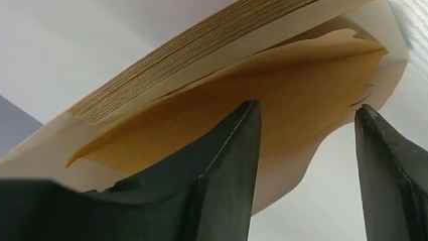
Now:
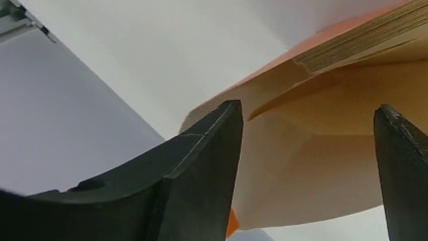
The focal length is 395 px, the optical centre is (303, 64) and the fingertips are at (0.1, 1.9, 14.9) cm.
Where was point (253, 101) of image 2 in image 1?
[66, 149]
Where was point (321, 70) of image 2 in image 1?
[105, 117]
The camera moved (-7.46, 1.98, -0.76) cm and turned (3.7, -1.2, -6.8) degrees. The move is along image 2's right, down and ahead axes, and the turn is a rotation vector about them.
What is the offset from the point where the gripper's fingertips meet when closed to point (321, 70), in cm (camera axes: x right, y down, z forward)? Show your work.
Same point in image 1: (105, 117)
Lens distortion: small
Corrected for the turn = (105, 117) rotated by (-3.7, 1.2, 6.8) degrees = (107, 119)
Disparity in x = 107 - 321 = -214 px
Pixels from centre = 107 - 303 = -196 px
Depth = (focal length · move right - pixels from centre · move ahead) / disparity = (395 · (-7.46) - (-196) · (-0.76)) / (-214) = (-2946.7 - 148.96) / (-214) = -3095.66 / (-214) = 14.5 cm
Right of the camera = (x - centre x) · depth / focal length = (321 - 303) · 14.5 / 395 = 0.7 cm
Down from the camera = (y - centre y) · depth / focal length = (70 - 64) · 14.5 / 395 = 0.2 cm
From the fingertips = (right, down, depth) - fingertips = (0.7, 0.2, 14.5) - (0.1, 1.9, 14.9) = (0.6, -1.7, -0.4) cm
Would closing now pinch that exact spot? maybe
